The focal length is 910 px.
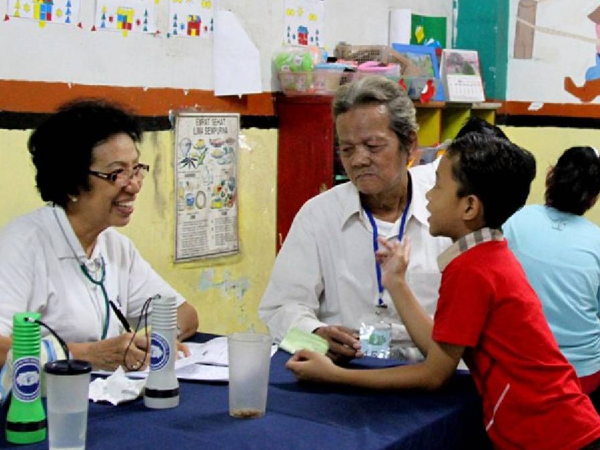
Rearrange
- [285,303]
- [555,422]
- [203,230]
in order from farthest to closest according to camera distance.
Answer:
[203,230]
[285,303]
[555,422]

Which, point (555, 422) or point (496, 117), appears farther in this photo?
point (496, 117)

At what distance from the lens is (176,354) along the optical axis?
6.86 ft

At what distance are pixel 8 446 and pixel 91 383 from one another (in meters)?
0.37

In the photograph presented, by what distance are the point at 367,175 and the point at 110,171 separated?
0.74 metres

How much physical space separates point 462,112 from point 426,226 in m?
3.23

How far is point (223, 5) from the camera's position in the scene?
4106 millimetres

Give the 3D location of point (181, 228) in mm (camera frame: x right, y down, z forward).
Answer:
(-523, 16, 4022)

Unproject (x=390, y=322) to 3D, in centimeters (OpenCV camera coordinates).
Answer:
(26, 28, 262)

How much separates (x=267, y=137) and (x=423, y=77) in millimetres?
1058

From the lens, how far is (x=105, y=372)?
86.0 inches

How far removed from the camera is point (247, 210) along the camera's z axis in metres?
4.42

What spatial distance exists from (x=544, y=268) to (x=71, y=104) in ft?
5.78

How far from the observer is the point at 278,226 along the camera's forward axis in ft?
15.2

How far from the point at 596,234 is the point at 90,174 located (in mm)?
1894

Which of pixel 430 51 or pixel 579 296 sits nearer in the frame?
pixel 579 296

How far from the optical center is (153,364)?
1908mm

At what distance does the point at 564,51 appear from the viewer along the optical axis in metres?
6.02

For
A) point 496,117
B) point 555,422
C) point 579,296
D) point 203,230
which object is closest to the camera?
point 555,422

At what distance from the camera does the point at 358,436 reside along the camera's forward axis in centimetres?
180

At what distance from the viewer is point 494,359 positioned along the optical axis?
2.03 meters

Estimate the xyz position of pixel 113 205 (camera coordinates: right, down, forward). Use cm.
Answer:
(-52, -5, 253)

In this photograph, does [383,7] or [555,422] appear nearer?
[555,422]
